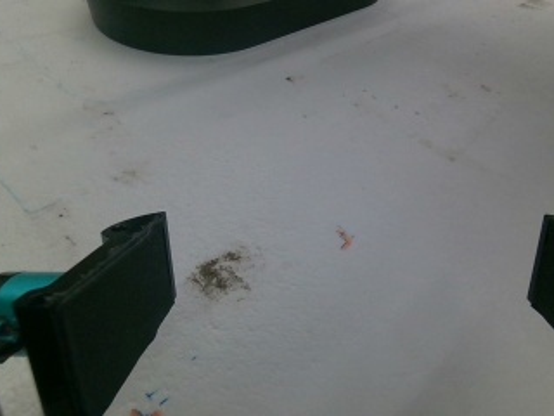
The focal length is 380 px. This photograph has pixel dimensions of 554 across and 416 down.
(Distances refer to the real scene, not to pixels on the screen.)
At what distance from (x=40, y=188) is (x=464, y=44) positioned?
0.342 m

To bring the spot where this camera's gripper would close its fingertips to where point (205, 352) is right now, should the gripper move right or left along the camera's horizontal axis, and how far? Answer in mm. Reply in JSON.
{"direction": "left", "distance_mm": 45}

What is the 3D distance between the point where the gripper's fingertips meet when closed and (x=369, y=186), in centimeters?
8.8

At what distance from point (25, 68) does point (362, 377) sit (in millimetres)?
269

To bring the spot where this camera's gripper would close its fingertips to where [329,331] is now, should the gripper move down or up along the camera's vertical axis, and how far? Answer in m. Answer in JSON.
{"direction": "down", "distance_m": 0.039}

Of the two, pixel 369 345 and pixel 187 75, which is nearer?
pixel 369 345

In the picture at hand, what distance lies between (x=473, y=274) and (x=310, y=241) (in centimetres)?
7.4

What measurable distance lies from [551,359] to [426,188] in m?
0.095

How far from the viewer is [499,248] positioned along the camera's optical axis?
0.169 m

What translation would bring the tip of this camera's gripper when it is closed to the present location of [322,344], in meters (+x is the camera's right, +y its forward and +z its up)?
(-0.004, 0.025, -0.042)

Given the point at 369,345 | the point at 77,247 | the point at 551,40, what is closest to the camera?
the point at 369,345

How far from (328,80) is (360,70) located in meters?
0.033

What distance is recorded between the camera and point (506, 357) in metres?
0.134

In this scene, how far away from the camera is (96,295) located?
0.065 meters

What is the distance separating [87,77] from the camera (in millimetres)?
250

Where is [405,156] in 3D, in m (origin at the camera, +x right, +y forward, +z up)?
(0.074, 0.210, 0.029)

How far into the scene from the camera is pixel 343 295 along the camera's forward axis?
15.0 centimetres

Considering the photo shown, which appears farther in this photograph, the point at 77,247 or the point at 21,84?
the point at 21,84

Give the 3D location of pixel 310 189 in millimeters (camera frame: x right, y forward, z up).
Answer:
(17, 189, 9)

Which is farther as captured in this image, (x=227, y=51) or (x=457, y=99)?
(x=227, y=51)

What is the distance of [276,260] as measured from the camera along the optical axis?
0.161 m

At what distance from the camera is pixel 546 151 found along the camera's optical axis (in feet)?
0.727

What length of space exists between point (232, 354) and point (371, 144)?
141mm

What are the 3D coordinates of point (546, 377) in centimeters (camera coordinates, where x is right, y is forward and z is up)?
(10.0, 12.9, -6.3)

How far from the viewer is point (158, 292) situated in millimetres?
89

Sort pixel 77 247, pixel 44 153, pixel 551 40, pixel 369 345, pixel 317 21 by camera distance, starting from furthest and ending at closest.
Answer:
pixel 551 40
pixel 317 21
pixel 44 153
pixel 77 247
pixel 369 345

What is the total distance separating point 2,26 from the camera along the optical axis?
0.946ft
